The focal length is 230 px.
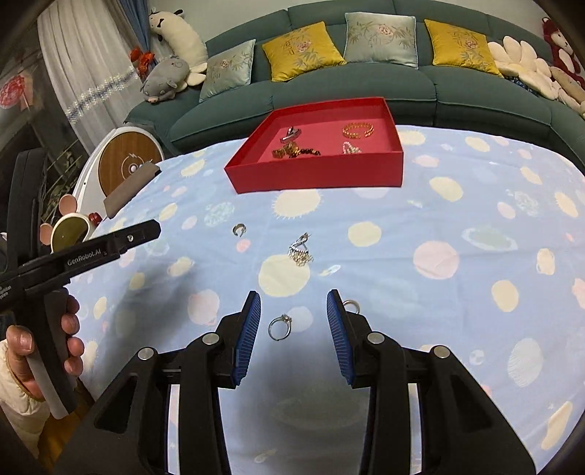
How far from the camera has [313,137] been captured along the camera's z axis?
1.312 ft

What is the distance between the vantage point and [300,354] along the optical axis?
16.4 cm

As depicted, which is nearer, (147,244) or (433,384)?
(433,384)

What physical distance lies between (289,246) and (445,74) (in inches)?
41.40

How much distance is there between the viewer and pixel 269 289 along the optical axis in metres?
0.213

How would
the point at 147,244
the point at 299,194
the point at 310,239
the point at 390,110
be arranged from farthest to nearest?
the point at 390,110 > the point at 147,244 > the point at 299,194 > the point at 310,239

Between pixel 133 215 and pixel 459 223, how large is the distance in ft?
1.945

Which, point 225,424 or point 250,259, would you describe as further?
point 250,259

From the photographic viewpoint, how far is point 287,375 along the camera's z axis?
155mm

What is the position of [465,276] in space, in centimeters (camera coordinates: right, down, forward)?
(15.9, 3.6, 15.9)

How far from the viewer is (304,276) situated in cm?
21.2

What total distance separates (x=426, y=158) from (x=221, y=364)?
0.349m

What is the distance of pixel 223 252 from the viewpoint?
0.264m

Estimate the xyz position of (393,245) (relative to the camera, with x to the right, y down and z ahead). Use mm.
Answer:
(99, 8, 206)

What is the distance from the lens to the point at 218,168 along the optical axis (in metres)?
0.425

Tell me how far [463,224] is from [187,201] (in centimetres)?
42.3

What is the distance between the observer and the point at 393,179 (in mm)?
248

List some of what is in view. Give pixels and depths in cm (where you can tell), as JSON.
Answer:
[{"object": "sparkly silver earring", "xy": [300, 248], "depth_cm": 23.5}, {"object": "stone ring", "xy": [280, 326]}, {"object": "hoop earring", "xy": [239, 230]}, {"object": "red tray", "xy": [314, 179], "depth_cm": 28.2}, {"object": "small ring", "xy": [351, 304]}]
